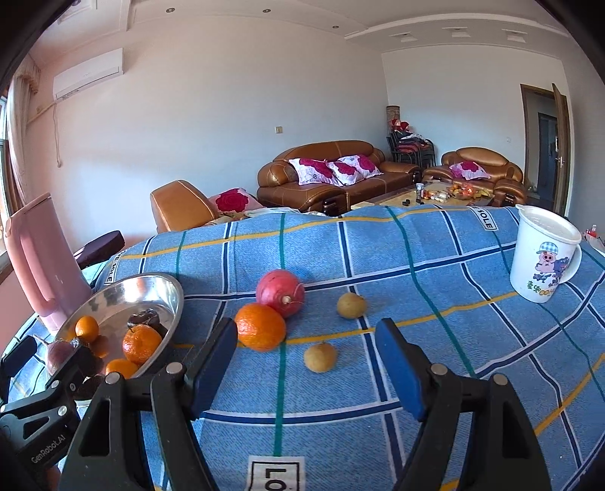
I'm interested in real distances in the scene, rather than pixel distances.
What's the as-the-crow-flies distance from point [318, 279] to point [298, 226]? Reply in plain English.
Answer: Around 7 cm, point to point.
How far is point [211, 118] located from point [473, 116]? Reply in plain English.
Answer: Around 374 cm.
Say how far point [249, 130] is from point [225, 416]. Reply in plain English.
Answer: Just about 271 cm.
